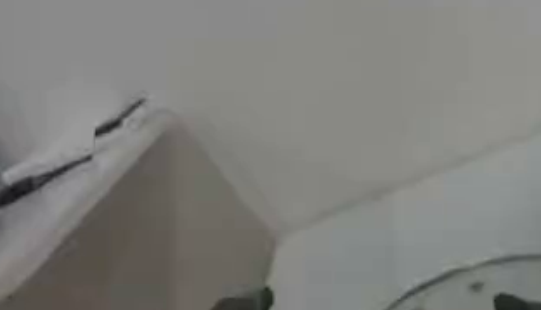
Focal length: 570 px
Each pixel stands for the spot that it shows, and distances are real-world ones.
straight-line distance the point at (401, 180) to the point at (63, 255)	46.1 centimetres
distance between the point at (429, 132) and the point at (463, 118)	4.4 centimetres
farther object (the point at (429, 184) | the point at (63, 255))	the point at (63, 255)
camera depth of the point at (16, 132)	76.0 centimetres
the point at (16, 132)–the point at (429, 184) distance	51.2 centimetres
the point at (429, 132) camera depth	66.9 centimetres
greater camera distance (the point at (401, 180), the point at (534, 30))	the point at (401, 180)
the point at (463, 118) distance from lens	65.4 centimetres
